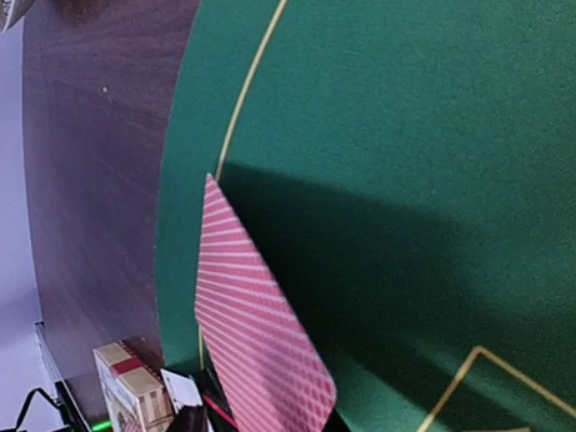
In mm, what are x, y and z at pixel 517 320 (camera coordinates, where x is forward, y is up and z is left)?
(75, -21, -46)

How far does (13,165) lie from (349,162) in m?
0.494

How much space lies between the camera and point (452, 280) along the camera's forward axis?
8.4cm

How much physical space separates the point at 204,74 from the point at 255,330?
0.274 feet

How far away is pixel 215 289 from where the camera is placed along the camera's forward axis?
136 millimetres

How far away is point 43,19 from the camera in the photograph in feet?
0.964

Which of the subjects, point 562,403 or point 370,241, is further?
point 370,241

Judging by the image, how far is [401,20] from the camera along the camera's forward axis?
81 millimetres

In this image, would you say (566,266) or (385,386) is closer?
(566,266)

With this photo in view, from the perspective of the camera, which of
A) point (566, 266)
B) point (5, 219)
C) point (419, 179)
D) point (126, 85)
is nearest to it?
point (566, 266)

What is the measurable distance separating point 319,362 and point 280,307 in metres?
0.019

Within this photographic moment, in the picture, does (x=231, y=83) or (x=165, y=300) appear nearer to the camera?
(x=231, y=83)

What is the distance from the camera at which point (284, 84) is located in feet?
0.358

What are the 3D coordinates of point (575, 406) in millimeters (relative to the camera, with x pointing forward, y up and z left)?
(66, -38, -58)

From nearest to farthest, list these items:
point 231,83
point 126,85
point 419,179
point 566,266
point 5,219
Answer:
point 566,266 → point 419,179 → point 231,83 → point 126,85 → point 5,219

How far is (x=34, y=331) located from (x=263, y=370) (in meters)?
0.615

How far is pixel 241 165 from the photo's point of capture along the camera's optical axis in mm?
128

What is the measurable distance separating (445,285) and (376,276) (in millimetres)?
18

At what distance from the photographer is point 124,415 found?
22.0cm

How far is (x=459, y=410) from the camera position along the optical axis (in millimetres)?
87

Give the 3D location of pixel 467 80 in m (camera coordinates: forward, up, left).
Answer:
(0.074, 0.026, -0.035)

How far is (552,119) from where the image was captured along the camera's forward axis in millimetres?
64

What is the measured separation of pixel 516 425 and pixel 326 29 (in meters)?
0.101
